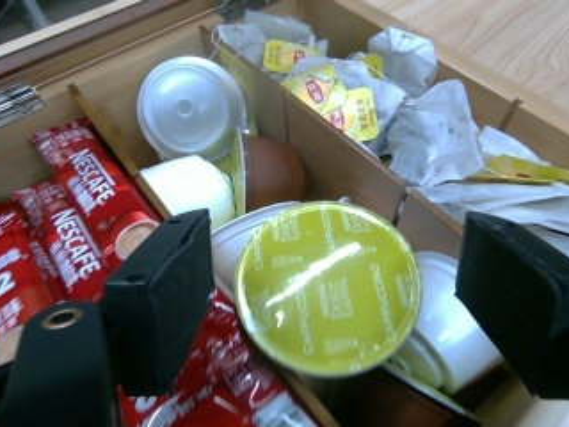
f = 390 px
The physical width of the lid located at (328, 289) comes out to 0.051 m.
